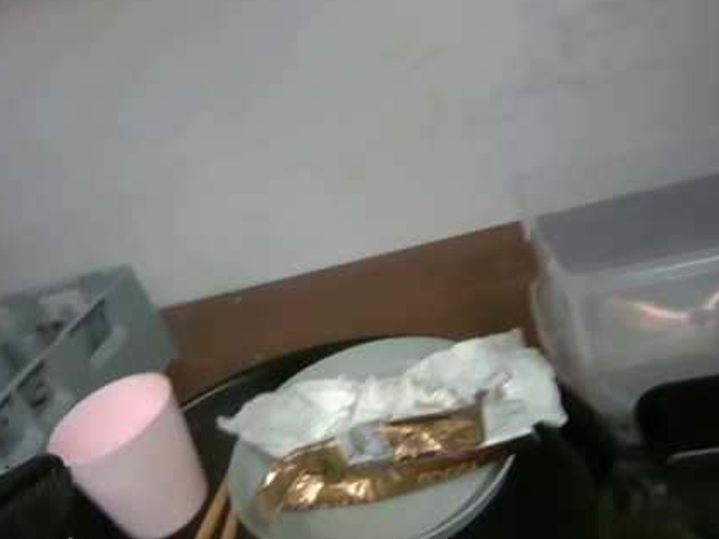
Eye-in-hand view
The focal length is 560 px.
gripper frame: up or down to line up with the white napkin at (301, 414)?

Down

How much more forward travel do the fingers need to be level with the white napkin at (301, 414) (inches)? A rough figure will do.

About 9in

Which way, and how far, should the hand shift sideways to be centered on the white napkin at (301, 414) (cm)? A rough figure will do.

2cm to the left

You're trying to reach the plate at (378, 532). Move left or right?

Right

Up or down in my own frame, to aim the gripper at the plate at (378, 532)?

Down

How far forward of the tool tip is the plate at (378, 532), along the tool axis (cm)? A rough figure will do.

About 15cm

